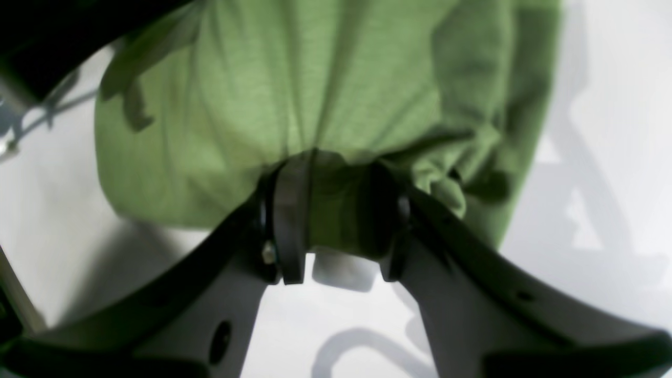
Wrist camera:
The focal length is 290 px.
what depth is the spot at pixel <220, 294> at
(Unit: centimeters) around 6.4 cm
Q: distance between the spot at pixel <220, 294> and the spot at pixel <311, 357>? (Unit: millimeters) around 97 mm
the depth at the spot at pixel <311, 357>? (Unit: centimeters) around 14.0 cm
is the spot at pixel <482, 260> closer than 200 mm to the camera yes
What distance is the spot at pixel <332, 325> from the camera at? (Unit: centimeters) around 13.1 cm
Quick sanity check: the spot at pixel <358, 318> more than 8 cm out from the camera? yes
